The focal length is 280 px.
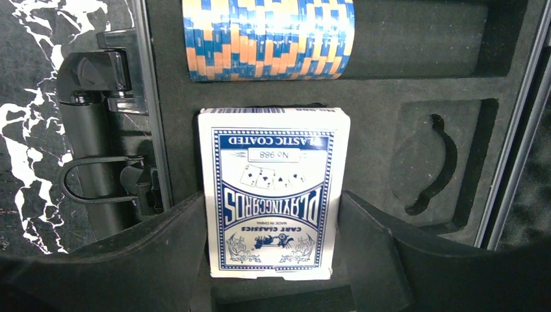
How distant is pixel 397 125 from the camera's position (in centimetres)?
16.5

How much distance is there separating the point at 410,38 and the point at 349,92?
0.057m

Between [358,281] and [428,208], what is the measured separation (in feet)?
0.362

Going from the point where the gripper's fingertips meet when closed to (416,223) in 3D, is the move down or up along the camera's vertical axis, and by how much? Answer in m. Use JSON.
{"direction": "down", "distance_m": 0.026}

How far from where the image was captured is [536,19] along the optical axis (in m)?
0.149

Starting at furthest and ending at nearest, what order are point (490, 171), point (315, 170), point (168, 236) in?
point (490, 171) → point (315, 170) → point (168, 236)

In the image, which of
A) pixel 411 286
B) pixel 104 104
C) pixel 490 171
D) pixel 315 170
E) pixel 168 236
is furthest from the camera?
pixel 490 171

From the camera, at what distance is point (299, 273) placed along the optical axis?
148 millimetres

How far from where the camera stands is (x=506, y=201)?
7.36 inches

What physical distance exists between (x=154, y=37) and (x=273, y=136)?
0.064m

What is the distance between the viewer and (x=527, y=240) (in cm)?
20.2

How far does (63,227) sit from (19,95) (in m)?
0.088

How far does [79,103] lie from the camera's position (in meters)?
0.144

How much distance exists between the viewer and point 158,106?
125 millimetres

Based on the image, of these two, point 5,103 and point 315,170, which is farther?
point 5,103

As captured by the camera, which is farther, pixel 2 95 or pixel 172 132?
pixel 2 95

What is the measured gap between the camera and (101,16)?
15.2 cm

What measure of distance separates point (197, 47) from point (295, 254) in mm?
105

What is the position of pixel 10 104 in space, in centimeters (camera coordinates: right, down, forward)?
(-15.0, -3.0, 15.8)

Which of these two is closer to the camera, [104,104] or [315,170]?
[315,170]

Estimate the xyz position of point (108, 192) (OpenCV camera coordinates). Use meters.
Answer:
(-0.097, 0.019, 0.162)

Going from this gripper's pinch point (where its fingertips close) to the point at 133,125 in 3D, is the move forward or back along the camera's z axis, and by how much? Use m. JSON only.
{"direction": "forward", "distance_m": 0.023}

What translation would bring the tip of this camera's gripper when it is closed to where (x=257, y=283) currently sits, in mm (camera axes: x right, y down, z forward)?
(-11, 68, 48)

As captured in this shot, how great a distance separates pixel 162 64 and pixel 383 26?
0.387ft

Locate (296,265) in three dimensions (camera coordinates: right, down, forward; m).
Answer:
(0.011, 0.055, 0.146)

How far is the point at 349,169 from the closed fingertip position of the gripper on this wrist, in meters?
0.044

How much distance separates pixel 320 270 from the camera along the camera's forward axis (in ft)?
0.484
